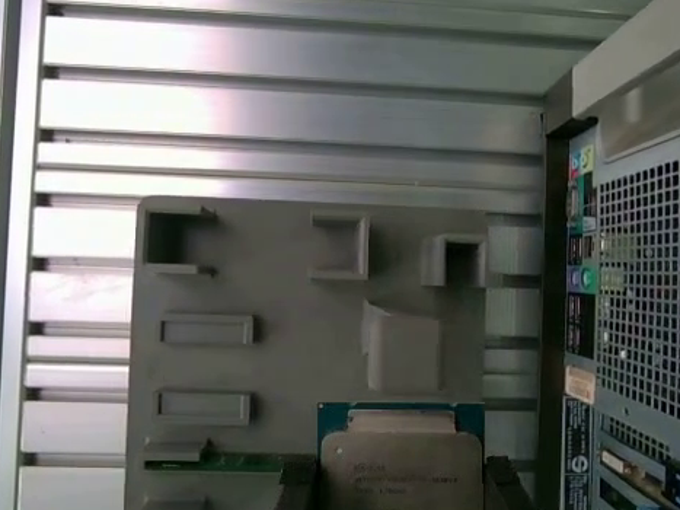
Quick one: depth of the cpu at pixel (399, 501)? -> 14.9 cm or so.
Along the viewing direction, how far away is point (596, 287)? -> It's 31.5 cm away.
Depth of point (332, 73) from the viewer? -> Close to 37.1 cm.
